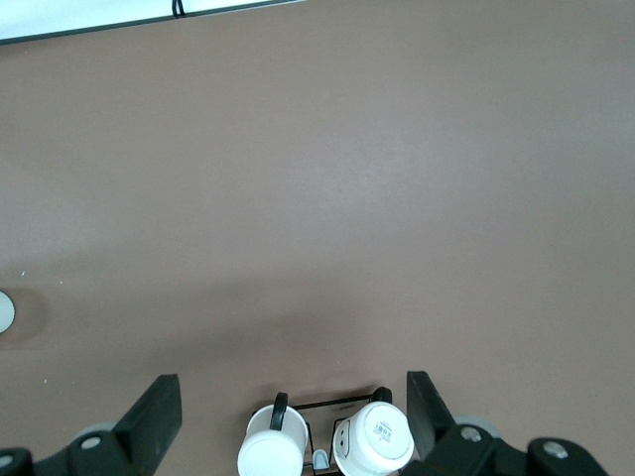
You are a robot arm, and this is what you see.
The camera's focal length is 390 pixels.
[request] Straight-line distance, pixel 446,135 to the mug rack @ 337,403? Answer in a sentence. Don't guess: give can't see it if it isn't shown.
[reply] It comes to 486 mm.
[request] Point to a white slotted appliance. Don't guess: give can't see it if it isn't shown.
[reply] can't see it
